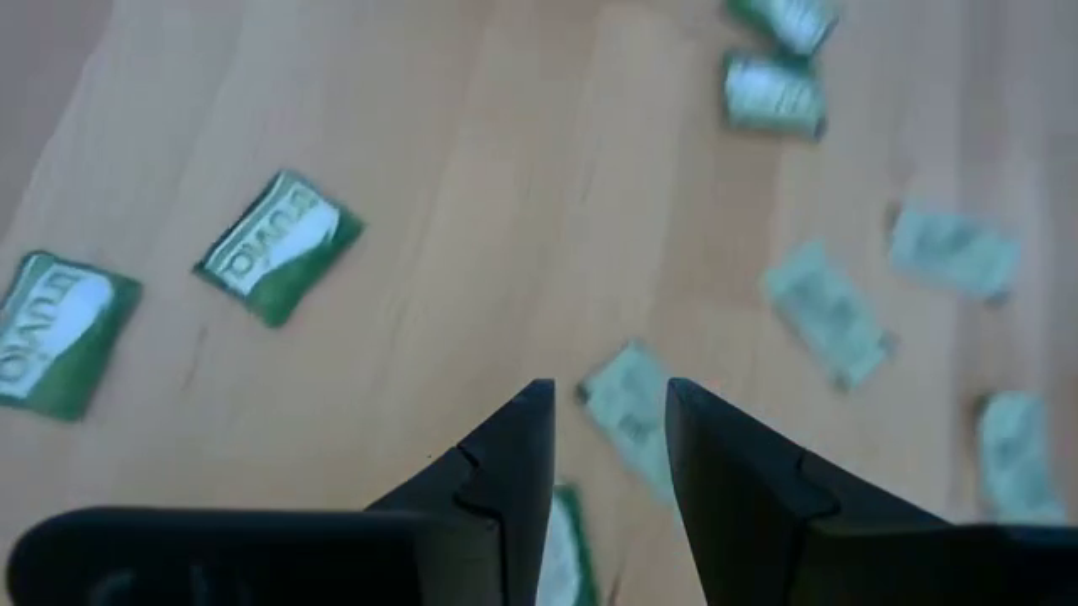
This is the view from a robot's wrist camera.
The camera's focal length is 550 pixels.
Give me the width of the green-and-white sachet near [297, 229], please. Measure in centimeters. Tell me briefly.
4.9 cm wide.
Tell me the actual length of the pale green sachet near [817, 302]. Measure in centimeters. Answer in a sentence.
My estimate is 6.1 cm.
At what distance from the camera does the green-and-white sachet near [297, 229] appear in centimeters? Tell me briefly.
Somewhere near 20.6 cm.
